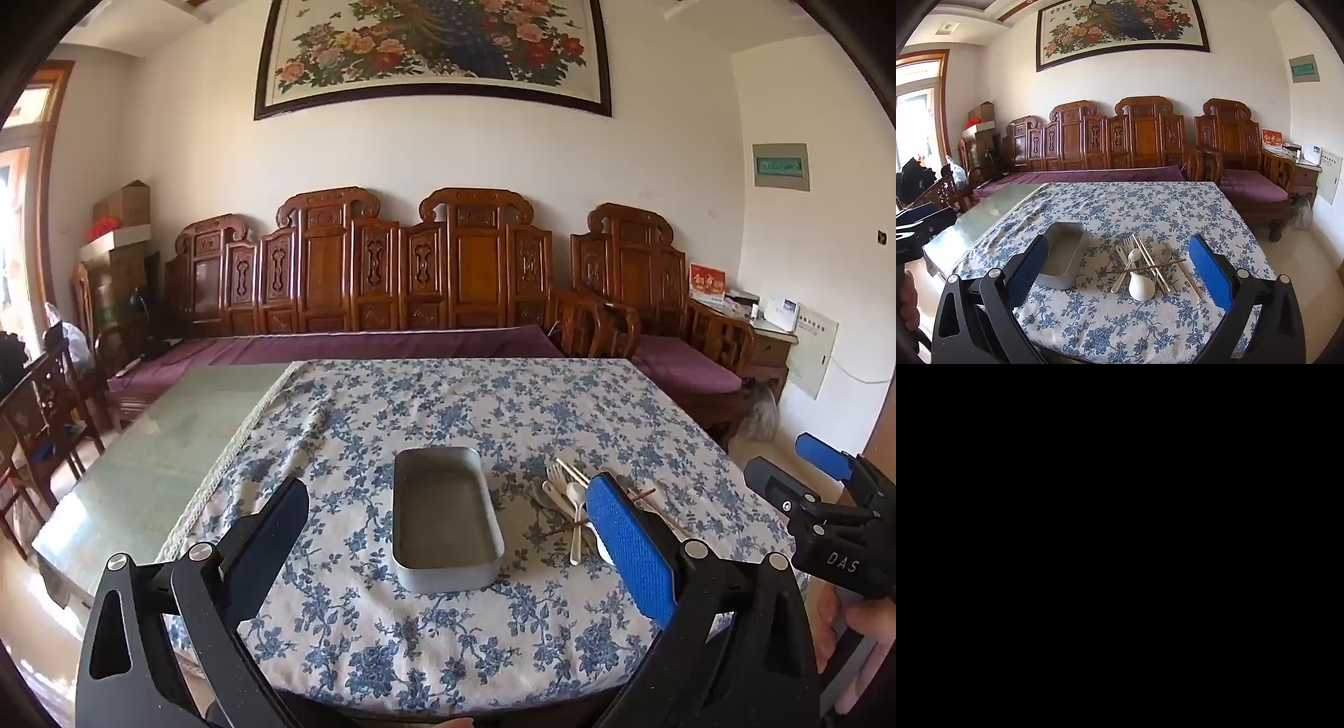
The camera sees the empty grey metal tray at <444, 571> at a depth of 31.6 centimetres.
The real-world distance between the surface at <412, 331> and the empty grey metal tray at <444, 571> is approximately 124.5 centimetres.
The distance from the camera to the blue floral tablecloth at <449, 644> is 27.7 centimetres.
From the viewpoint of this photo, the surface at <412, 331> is 148.3 centimetres away.
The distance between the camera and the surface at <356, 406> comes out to 70.8 centimetres.
